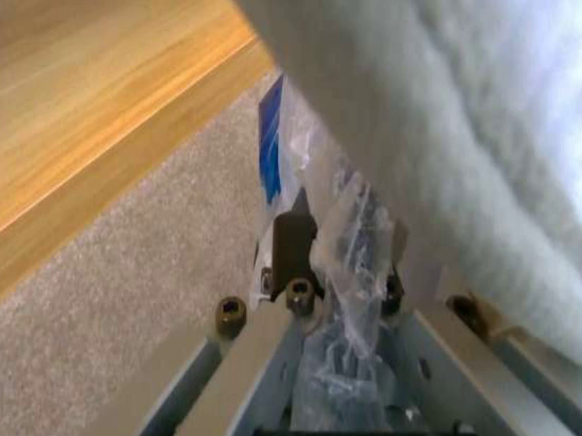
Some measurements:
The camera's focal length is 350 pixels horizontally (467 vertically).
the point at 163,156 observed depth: 523 millimetres
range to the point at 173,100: 468 millimetres
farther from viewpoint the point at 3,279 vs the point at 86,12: the point at 86,12
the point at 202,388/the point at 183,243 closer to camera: the point at 202,388
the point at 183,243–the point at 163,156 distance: 112 millimetres
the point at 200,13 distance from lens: 544 millimetres
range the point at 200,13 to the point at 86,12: 163 millimetres
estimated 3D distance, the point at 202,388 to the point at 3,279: 424 millimetres
